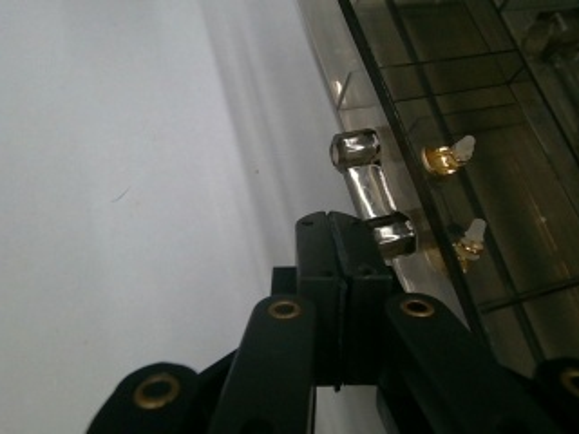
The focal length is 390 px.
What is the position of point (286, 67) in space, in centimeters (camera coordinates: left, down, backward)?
(0.1, -6.9, -18.0)

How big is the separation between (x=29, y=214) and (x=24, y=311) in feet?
0.12

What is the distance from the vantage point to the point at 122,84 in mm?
168

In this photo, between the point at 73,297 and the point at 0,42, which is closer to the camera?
the point at 73,297

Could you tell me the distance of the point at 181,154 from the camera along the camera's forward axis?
16.0 cm

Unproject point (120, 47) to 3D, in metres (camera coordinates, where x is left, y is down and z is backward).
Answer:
(0.075, -0.075, -0.175)

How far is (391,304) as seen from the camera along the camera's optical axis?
0.230ft

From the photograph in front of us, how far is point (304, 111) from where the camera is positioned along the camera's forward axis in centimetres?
17.3

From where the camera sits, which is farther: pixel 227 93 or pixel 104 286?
pixel 227 93

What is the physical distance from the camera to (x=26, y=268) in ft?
0.45

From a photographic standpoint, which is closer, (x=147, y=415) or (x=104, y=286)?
(x=147, y=415)

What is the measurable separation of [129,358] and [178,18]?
0.493 feet

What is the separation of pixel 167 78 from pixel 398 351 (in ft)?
0.50

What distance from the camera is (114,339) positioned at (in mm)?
133

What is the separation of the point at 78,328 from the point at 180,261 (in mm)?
39

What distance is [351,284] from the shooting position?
0.07m

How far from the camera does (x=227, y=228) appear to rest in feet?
0.49
